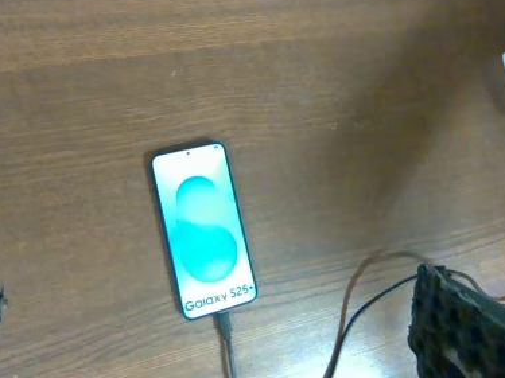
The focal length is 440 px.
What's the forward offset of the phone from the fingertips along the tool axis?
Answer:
27.1 cm.
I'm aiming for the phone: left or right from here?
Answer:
Left.
